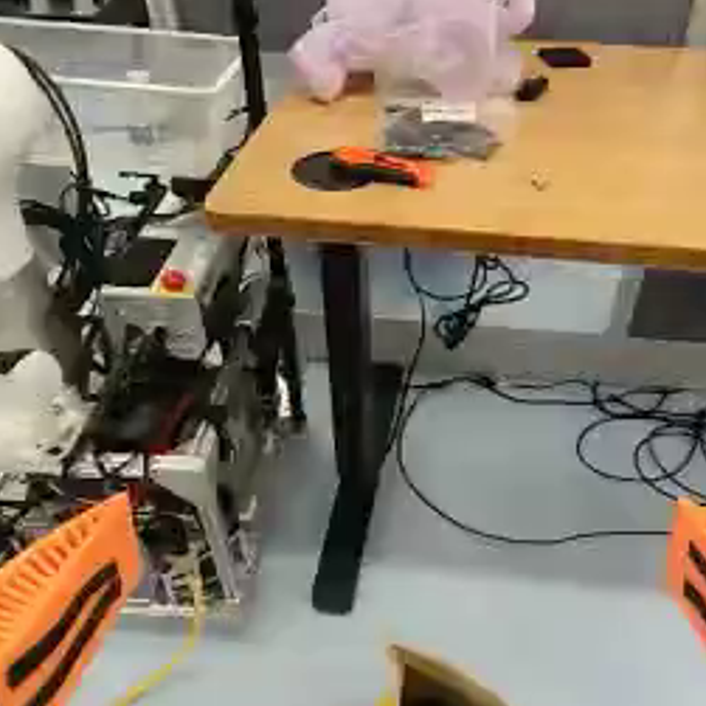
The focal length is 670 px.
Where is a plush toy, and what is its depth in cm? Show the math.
Location: (434, 26)
Edge pixels: (322, 14), (533, 14)
Size in pixels = 533 − 322 = 211 px
Real size ≈ 26.4 cm
Distance from the camera = focal length × real size ÷ size in pixels = 670 × 26.4 ÷ 211 = 83.8 cm
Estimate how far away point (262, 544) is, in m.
1.175
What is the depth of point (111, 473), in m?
0.777
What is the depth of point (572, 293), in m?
1.411
